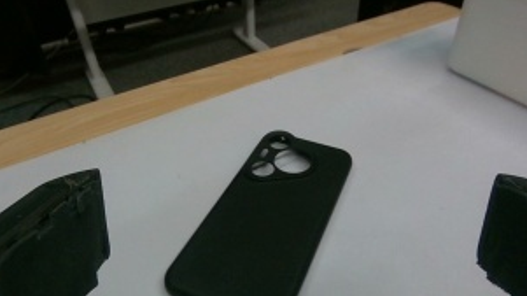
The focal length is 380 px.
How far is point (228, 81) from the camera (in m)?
0.450
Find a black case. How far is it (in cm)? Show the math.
Pixel: (263, 232)
Edges: (216, 204), (315, 248)
Size in pixels = √((315 − 216)² + (248 − 204)²) = 108 px
Real size ≈ 7.4 cm
Distance = focal length × real size / size in pixels = 380 × 7.4 / 108 = 26.0 cm
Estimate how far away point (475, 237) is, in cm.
25.4
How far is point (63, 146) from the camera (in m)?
0.359
